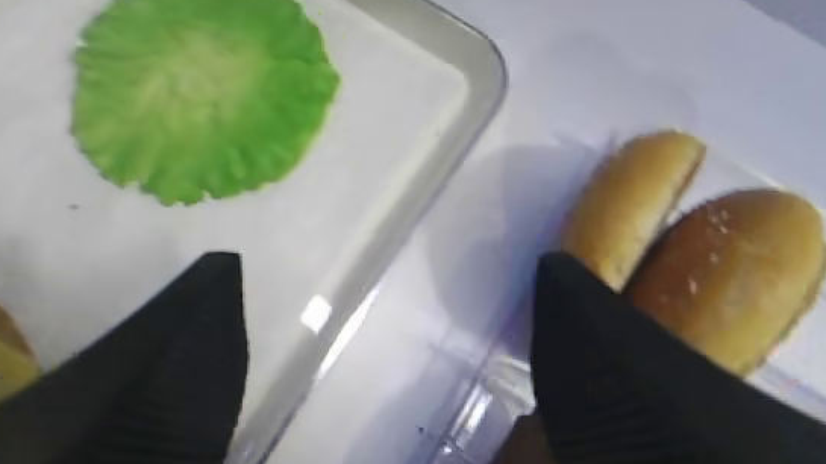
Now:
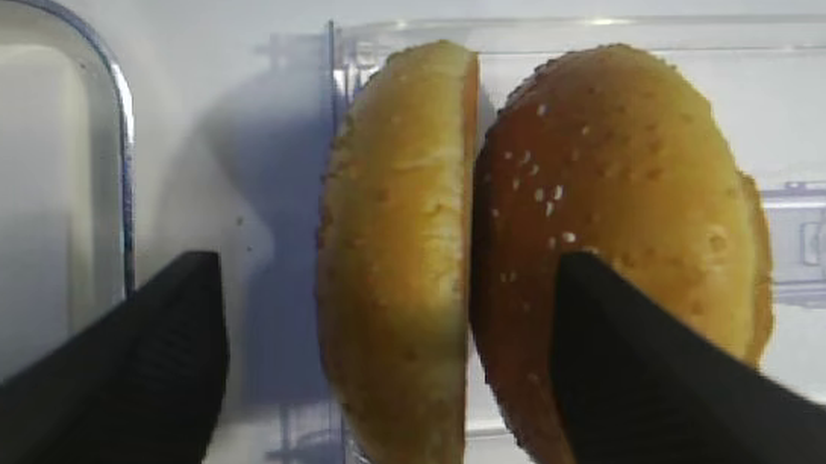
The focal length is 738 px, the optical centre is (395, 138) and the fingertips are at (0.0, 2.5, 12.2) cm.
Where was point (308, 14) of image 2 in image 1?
[590, 129]
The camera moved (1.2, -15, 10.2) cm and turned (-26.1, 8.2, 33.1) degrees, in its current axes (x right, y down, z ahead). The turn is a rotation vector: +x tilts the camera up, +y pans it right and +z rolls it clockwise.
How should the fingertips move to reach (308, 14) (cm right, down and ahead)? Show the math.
Same point in image 1: (590, 129)
Lens distortion: small
Without the rotation = (590, 129) rotated by (26.1, -8.2, -33.1) degrees = (360, -304)
Parallax in y = -304 - 14 = -318 px
Pixels from centre = -304 - 138 = -442 px
Depth = (focal length * move down - pixels from centre * move ahead) / parallax = (738 * (-15) - (-442) * 10.2) / (-318) = (-11070 - (-4508.4)) / (-318) = -6561.6 / (-318) = 20.6 cm
Right of the camera = (x - centre x) * depth / focal length = (308 - 395) * 20.6 / 738 = -2.4 cm
Down from the camera = (y - centre y) * depth / focal length = (14 - 138) * 20.6 / 738 = -3.5 cm
From the fingertips = (right, down, depth) - fingertips = (-2.4, -3.5, 20.6) - (0.0, 2.5, 12.2) = (-2.4, -6.0, 8.4) cm
Would the fingertips close on that exact spot? no
